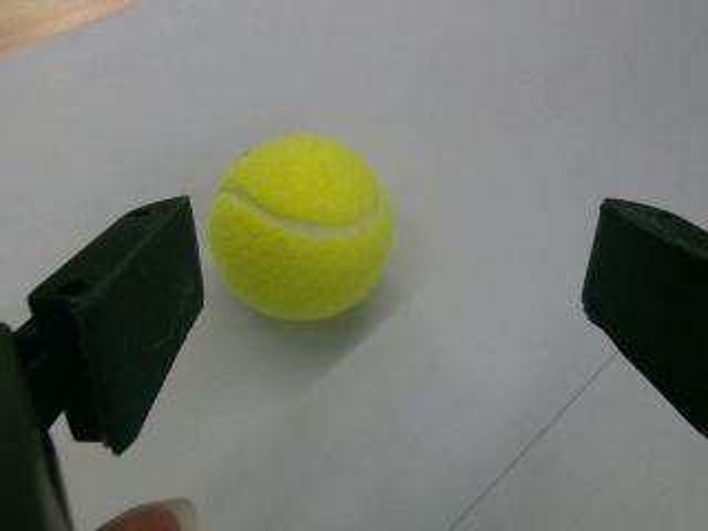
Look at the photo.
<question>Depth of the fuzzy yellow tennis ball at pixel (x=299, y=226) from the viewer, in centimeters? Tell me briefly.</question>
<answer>The camera is separated from the fuzzy yellow tennis ball at pixel (x=299, y=226) by 14.7 cm.</answer>
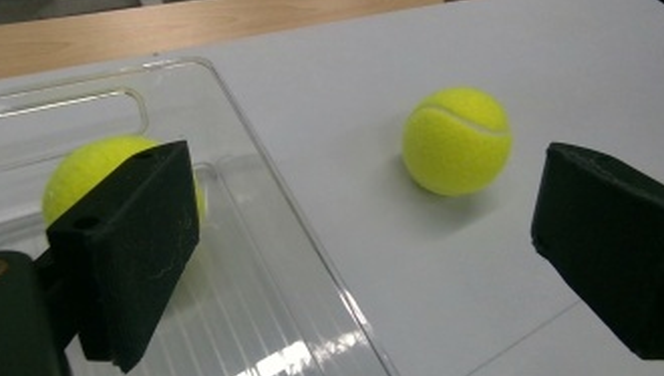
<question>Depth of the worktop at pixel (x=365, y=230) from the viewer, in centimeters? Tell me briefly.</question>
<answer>The camera is separated from the worktop at pixel (x=365, y=230) by 25.9 cm.</answer>
